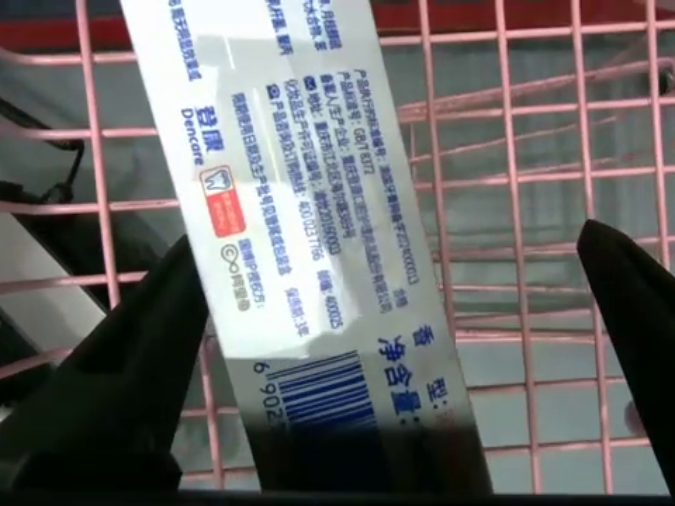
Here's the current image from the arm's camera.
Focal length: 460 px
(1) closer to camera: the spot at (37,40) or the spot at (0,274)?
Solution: the spot at (0,274)
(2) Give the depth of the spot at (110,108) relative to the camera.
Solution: 796 millimeters
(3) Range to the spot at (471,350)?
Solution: 756 millimeters
